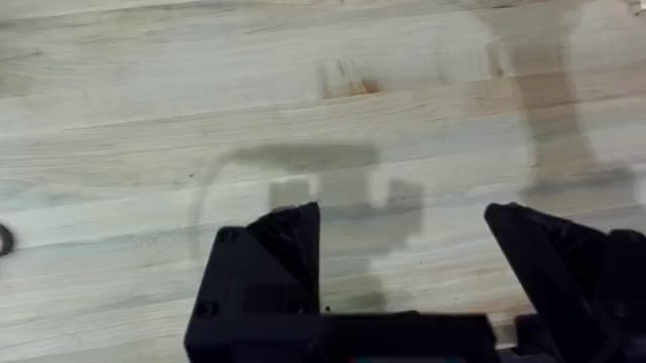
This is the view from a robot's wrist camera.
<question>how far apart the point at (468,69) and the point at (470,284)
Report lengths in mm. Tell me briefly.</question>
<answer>Approximately 284 mm.</answer>
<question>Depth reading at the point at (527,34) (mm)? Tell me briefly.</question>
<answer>Around 481 mm.</answer>
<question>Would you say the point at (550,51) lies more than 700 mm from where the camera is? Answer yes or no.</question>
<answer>No.</answer>
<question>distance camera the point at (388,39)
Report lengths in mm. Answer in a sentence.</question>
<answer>The camera is 471 mm from the point at (388,39).</answer>
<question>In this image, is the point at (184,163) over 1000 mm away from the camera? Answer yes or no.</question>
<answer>No.</answer>
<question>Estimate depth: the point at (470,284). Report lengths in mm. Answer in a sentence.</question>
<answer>I'd say 488 mm.</answer>
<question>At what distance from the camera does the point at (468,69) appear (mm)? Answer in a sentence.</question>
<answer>It's about 478 mm away.</answer>
